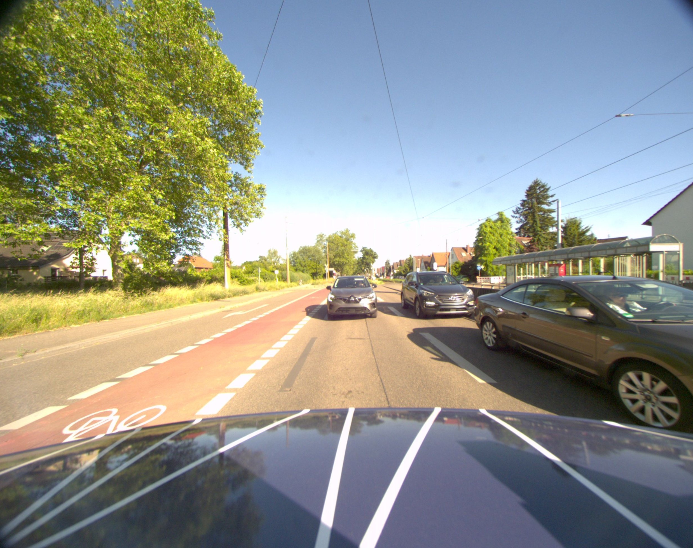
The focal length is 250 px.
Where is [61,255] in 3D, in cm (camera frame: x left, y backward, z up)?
(3432, -3161, 218)

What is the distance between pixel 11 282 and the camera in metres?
27.6

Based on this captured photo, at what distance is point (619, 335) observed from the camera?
8.64 ft

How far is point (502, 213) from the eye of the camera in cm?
4676

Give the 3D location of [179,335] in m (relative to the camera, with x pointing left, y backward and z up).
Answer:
(5.25, -8.10, -1.94)

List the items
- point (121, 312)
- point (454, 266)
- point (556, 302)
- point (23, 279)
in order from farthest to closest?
point (454, 266)
point (23, 279)
point (121, 312)
point (556, 302)

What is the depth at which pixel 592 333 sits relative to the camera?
278cm

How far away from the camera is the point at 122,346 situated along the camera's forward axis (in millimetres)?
6896

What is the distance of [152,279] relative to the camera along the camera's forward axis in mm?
15521

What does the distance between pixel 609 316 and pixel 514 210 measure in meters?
89.5

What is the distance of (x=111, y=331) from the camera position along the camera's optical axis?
27.2ft

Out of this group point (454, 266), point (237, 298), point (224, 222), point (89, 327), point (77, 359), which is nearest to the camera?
point (77, 359)

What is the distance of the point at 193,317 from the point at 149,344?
13.0ft

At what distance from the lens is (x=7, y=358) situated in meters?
5.77

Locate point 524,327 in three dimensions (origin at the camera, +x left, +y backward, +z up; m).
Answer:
(-2.67, -3.75, -0.81)

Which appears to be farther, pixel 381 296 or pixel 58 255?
pixel 58 255

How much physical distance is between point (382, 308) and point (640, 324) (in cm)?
948

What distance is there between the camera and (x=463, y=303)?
26.8 feet

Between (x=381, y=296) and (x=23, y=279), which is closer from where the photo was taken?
(x=381, y=296)

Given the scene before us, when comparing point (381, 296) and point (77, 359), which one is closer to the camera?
point (77, 359)

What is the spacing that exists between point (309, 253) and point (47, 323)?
203 feet

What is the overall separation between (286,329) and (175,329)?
4.09 metres

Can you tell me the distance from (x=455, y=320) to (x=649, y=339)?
6356 millimetres
